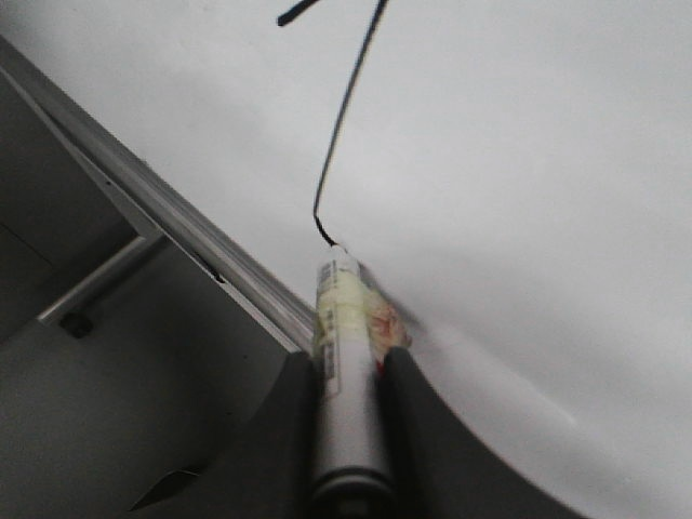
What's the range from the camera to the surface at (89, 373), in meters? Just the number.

0.966

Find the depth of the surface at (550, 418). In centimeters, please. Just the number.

17.1

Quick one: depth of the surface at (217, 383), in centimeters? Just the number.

95.2

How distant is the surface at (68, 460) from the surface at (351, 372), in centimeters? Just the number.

101.1

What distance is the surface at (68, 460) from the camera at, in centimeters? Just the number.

92.0

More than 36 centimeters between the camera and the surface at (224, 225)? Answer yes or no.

no

